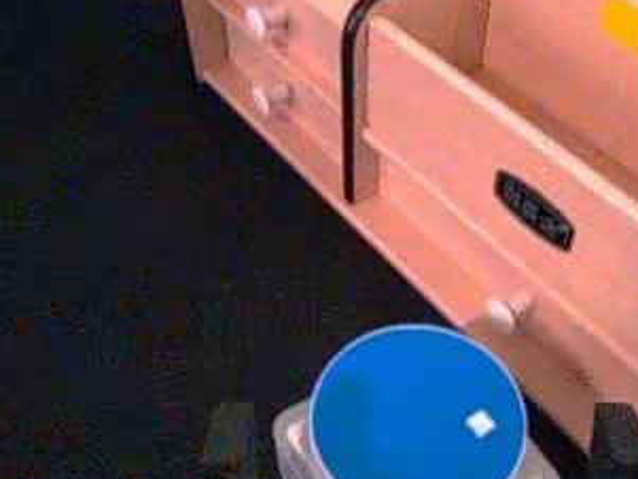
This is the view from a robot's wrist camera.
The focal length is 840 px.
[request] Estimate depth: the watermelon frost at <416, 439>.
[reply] Maybe 8.0 in.
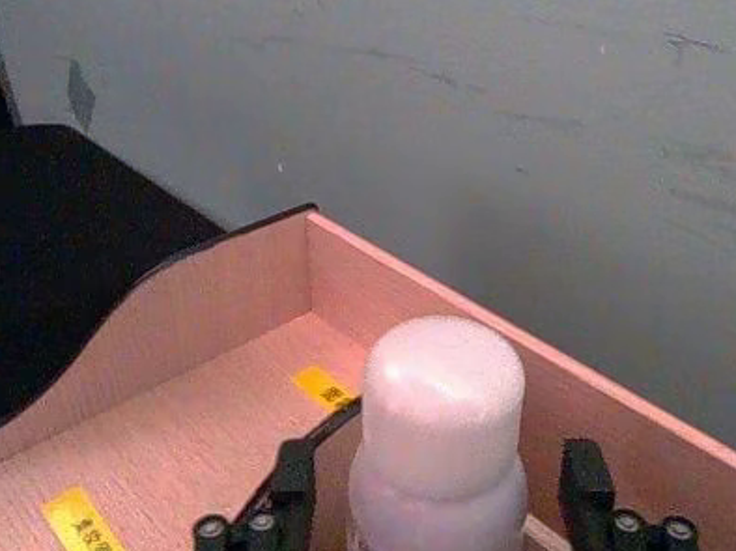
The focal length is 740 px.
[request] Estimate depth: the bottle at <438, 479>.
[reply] Maybe 6.1 in.
